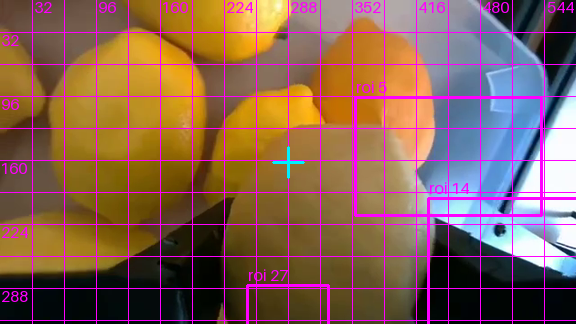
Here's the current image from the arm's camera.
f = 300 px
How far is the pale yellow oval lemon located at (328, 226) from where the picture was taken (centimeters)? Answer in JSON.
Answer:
{"estimate_cm": 6.7}
